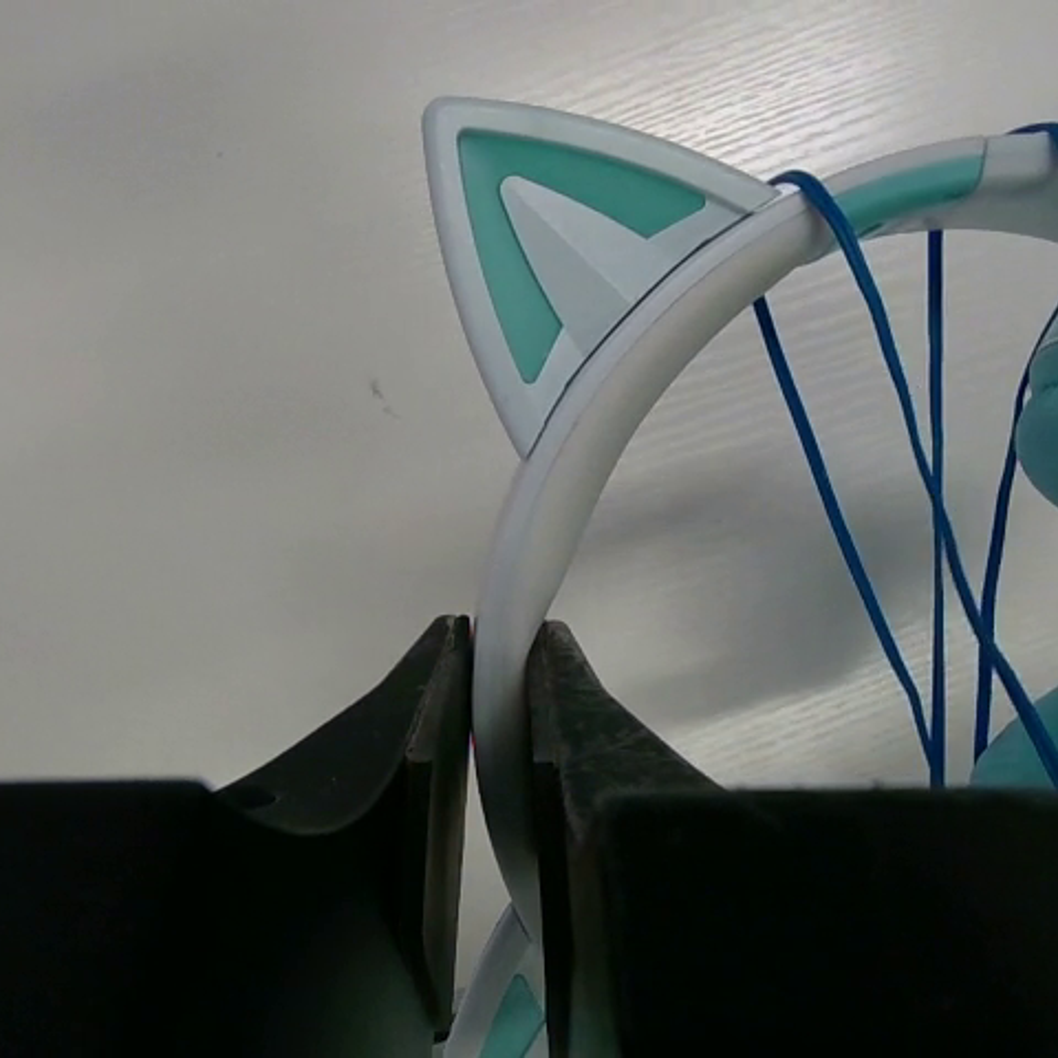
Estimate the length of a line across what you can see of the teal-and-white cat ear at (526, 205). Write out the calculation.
Actual size ≈ 4.2 cm
Opposite edges: (428, 112), (632, 307)
Size in the image = √((632 − 428)² + (307 − 112)²) = 282 px
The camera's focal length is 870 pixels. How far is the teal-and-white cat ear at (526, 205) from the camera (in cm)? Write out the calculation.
Depth = focal length × actual size / size in the image = 870 × 4.2 / 282 = 13.0 cm
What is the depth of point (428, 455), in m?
0.265
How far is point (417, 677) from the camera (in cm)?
11.2
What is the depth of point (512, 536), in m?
0.124
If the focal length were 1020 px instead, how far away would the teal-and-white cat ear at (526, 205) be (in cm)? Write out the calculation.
Depth = focal length × actual size / size in the image = 1020 × 4.2 / 282 = 15.2 cm
